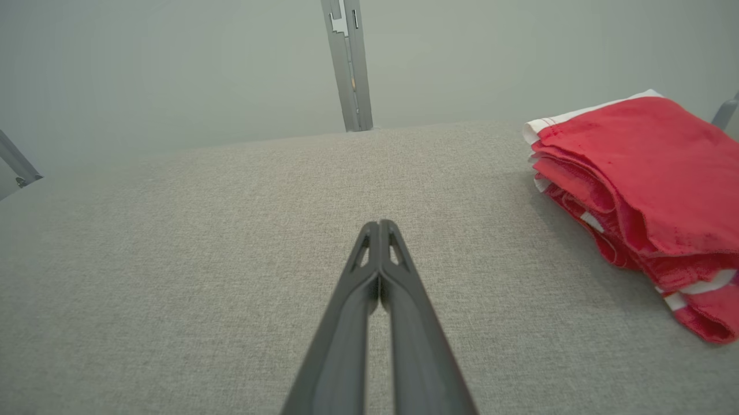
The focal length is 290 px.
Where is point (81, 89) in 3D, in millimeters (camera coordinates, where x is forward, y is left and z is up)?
(687, 738, 298)

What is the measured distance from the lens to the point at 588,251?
0.667 ft

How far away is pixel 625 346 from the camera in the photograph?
15.5 centimetres

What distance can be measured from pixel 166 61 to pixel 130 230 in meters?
0.571

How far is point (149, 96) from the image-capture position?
70.2 centimetres

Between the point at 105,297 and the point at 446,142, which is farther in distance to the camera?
the point at 446,142

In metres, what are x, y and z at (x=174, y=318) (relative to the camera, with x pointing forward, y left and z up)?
(0.199, 0.140, -0.080)

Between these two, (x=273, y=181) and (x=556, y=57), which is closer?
(x=273, y=181)

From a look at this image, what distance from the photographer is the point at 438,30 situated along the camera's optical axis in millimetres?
613

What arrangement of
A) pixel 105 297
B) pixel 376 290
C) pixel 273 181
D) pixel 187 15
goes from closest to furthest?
1. pixel 376 290
2. pixel 105 297
3. pixel 273 181
4. pixel 187 15

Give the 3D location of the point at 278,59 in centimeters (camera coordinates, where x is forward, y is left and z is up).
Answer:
(65.3, 21.1, 33.9)

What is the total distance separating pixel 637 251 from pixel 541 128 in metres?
0.121

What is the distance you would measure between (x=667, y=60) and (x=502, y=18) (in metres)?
0.413

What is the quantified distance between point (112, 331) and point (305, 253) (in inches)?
5.78

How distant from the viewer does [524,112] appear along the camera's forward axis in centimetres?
71.1

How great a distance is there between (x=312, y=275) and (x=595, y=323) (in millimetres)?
184

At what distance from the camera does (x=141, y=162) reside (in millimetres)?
440

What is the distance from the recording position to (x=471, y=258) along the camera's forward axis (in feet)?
0.685

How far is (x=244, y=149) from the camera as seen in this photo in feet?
1.392

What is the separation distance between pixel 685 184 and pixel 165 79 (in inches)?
35.81

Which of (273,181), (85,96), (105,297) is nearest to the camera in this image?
(105,297)

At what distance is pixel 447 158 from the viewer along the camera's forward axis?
0.325 m

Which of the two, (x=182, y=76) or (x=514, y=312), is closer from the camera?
(x=514, y=312)
